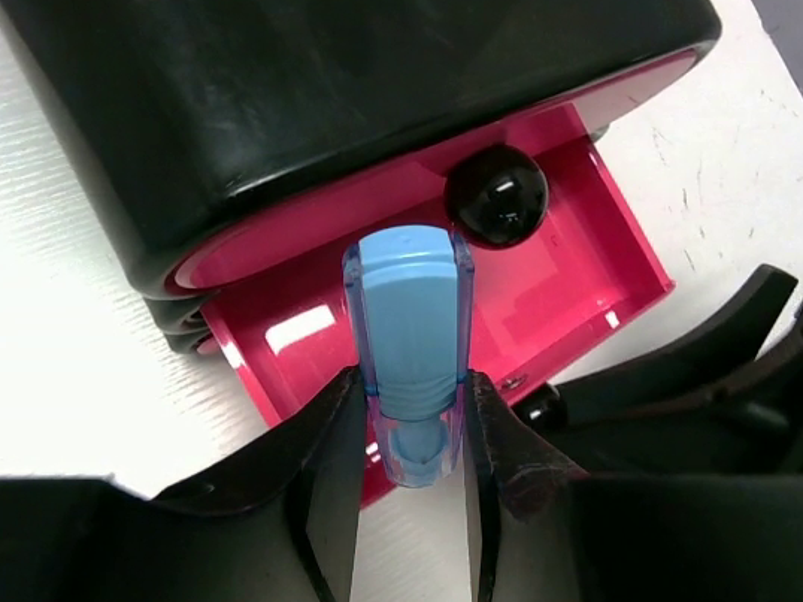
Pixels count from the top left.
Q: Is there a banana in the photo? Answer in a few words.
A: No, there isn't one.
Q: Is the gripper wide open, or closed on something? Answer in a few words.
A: Closed on something
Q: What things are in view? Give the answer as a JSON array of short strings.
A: ["light blue object with clear edges", "pink drawer with a round black knob", "glossy black cabinet", "black gripper fingers", "black mechanical part at the right", "white surface"]
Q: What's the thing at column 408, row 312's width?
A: around 25 mm
